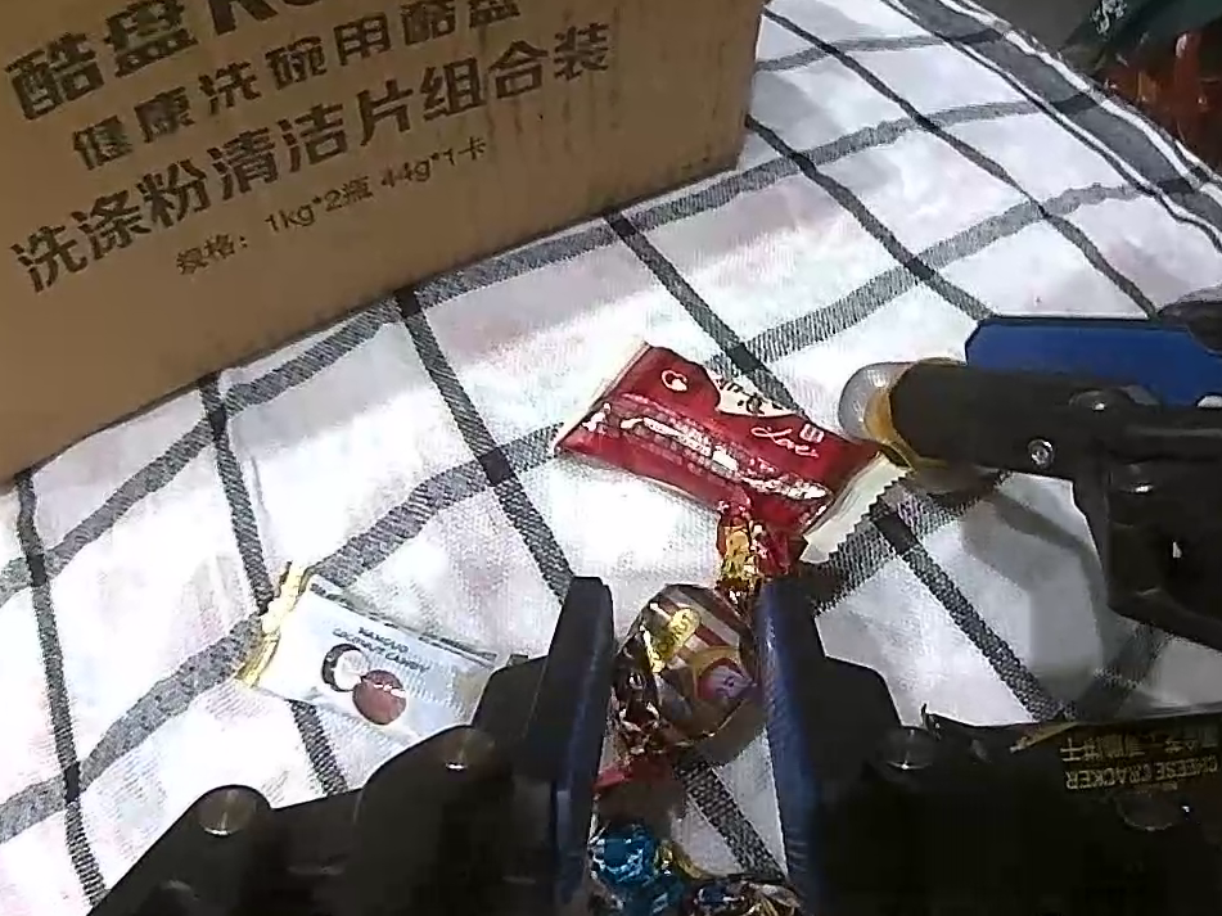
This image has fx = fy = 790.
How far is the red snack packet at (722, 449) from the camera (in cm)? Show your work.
Physical size ≈ 5.4 cm
Edges: (602, 393), (860, 515)
Size in the image = √((860 − 602)² + (515 − 393)²) = 285 px
Distance = focal length × physical size / size in the image = 790 × 5.4 / 285 = 15.0 cm
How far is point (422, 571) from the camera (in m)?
0.142
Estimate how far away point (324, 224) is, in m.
0.153
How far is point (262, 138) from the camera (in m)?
0.129
